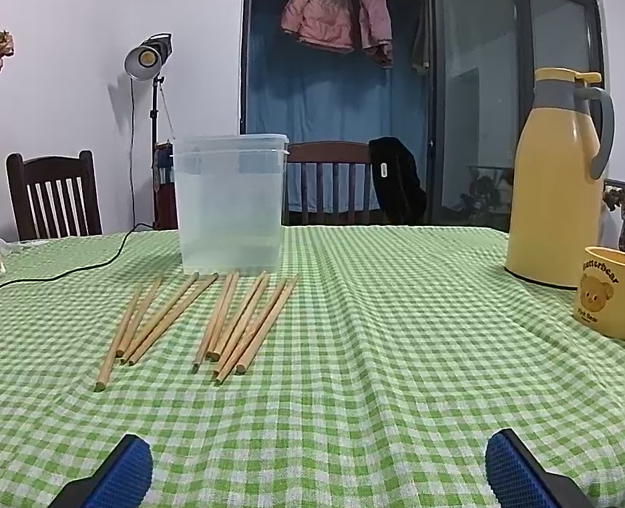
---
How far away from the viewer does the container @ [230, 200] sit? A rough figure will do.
501 millimeters

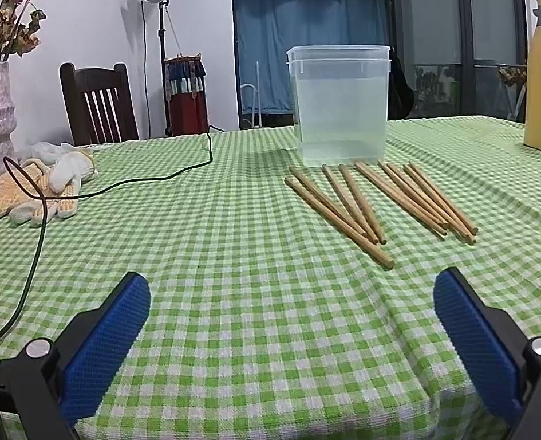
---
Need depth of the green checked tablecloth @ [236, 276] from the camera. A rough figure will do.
254 millimeters

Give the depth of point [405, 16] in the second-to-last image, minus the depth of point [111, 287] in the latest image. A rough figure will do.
2713 millimeters

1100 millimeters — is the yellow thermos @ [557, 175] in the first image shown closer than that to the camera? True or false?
true

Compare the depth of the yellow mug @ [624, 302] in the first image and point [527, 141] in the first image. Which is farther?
point [527, 141] in the first image

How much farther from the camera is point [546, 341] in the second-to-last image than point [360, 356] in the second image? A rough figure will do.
137 millimeters

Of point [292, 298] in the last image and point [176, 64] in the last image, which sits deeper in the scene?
point [176, 64] in the last image

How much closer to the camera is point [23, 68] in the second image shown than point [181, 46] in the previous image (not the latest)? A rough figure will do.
1140 millimeters

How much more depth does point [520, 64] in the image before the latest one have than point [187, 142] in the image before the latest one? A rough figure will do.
1674 millimeters

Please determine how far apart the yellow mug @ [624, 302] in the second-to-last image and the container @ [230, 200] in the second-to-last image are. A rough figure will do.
456 millimeters

